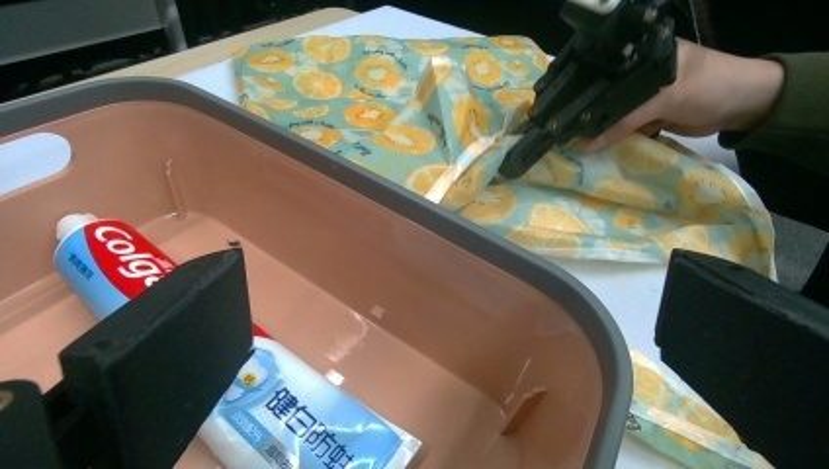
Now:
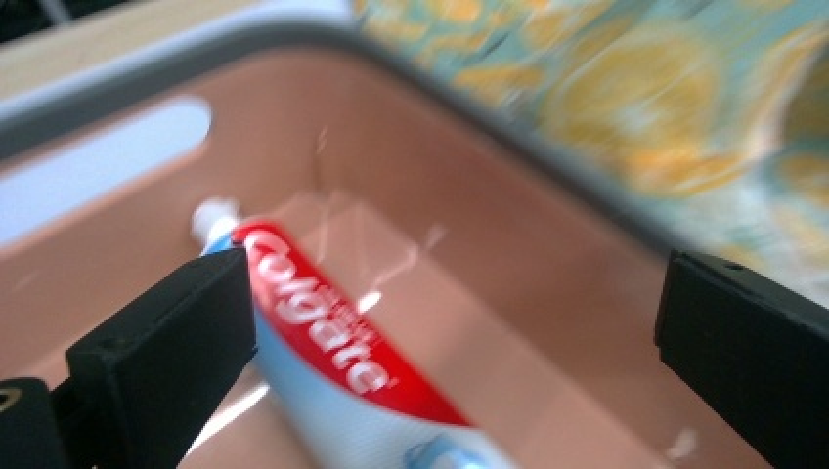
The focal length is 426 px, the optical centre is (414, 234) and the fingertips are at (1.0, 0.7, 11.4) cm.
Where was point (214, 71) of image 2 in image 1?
[70, 117]
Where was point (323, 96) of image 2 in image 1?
[166, 135]
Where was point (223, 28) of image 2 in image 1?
[79, 89]
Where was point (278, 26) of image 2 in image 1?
[128, 84]
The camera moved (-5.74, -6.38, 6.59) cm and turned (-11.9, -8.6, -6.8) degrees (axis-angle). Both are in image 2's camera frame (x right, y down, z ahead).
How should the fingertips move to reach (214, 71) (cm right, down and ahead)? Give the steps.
Match in image 1: (70, 117)
Lens distortion: small
With the camera's turn undone = (70, 117) rotated by (11.9, 8.6, 6.8) degrees = (161, -4)
Shift in y = -4 - 71 = -75 px
Pixels from centre = -4 - 234 = -238 px
Depth = (focal length · move down - pixels from centre · move ahead) / shift = (426 · (-6.38) - (-238) · 6.59) / (-75) = (-2717.88 - (-1568.42)) / (-75) = -1149.46 / (-75) = 15.3 cm
Right of the camera = (x - centre x) · depth / focal length = (214 - 414) · 15.3 / 426 = -7.2 cm
Down from the camera = (y - centre y) · depth / focal length = (71 - 234) · 15.3 / 426 = -5.9 cm
From the fingertips = (right, down, depth) - fingertips = (-7.2, -5.9, 15.3) - (1.0, 0.7, 11.4) = (-8.2, -6.6, 3.9) cm
Between the fingers? no
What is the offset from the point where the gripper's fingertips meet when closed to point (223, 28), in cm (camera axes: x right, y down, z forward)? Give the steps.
Match in image 1: (79, 89)
Lens distortion: small
With the camera's turn undone = (79, 89) rotated by (11.9, 8.6, 6.8) degrees = (168, -34)
Shift in y = -34 - 28 = -62 px
Pixels from centre = -34 - 234 = -268 px
Depth = (focal length · move down - pixels from centre · move ahead) / shift = (426 · (-6.38) - (-268) · 6.59) / (-62) = (-2717.88 - (-1766.12)) / (-62) = -951.76 / (-62) = 15.4 cm
Right of the camera = (x - centre x) · depth / focal length = (223 - 414) · 15.4 / 426 = -6.9 cm
Down from the camera = (y - centre y) · depth / focal length = (28 - 234) · 15.4 / 426 = -7.4 cm
From the fingertips = (right, down, depth) - fingertips = (-6.9, -7.4, 15.4) - (1.0, 0.7, 11.4) = (-7.9, -8.1, 4.0) cm
Between the fingers? no
